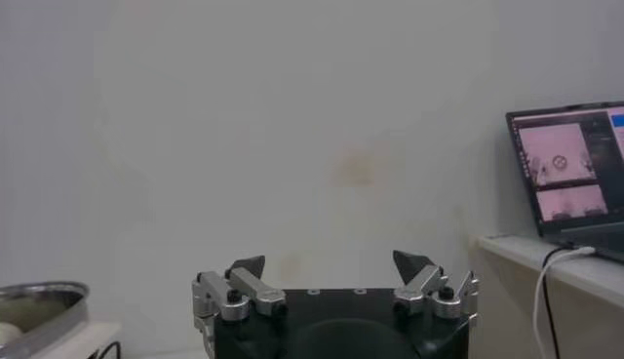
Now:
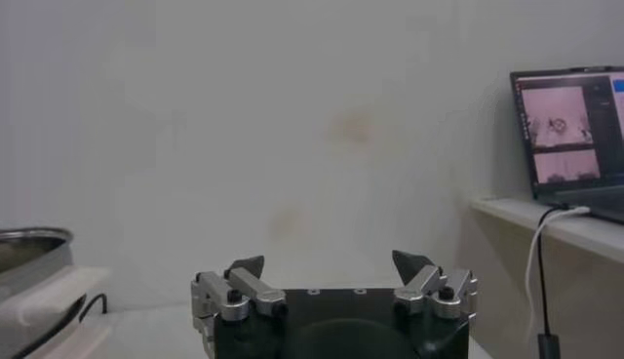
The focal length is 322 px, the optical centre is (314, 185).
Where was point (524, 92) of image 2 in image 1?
[521, 131]
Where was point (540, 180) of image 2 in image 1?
[545, 218]
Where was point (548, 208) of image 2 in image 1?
[553, 247]
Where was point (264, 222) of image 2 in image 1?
[272, 266]
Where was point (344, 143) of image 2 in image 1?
[347, 187]
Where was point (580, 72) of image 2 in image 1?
[577, 109]
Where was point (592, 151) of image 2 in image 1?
[596, 187]
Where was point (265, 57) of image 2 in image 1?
[270, 109]
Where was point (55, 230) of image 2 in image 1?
[72, 284]
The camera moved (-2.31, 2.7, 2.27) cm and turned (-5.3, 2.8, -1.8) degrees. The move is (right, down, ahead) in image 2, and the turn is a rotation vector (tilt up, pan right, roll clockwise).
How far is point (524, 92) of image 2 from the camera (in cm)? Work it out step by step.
Match in image 1: (521, 131)
Lens distortion: small
Without the rotation = (521, 131) rotated by (5.3, -2.8, 1.8) degrees = (505, 108)
Shift in x = 505 - 524 = -19 px
Pixels from centre = 505 - 314 = 191 px
Depth = (focal length * move right - pixels from centre * move ahead) / shift = (322 * (-2.31) - 191 * 2.27) / (-19) = (-743.82 - 433.57) / (-19) = -1177.39 / (-19) = 62.0 cm
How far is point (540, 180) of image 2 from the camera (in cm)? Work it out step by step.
Match in image 1: (545, 218)
Lens distortion: small
Without the rotation = (545, 218) rotated by (5.3, -2.8, 1.8) degrees = (520, 194)
Shift in x = 520 - 540 = -20 px
Pixels from centre = 520 - 314 = 206 px
Depth = (focal length * move right - pixels from centre * move ahead) / shift = (322 * (-2.31) - 206 * 2.27) / (-20) = (-743.82 - 467.62) / (-20) = -1211.44 / (-20) = 60.6 cm
